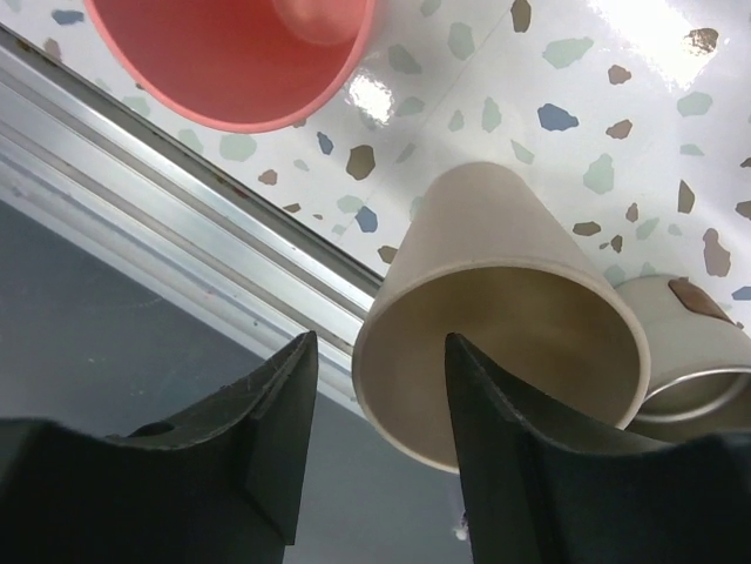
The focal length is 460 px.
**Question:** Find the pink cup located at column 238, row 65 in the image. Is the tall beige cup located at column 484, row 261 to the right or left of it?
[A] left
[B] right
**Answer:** [B] right

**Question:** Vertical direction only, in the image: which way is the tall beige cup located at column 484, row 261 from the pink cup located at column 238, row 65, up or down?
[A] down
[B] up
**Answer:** [A] down

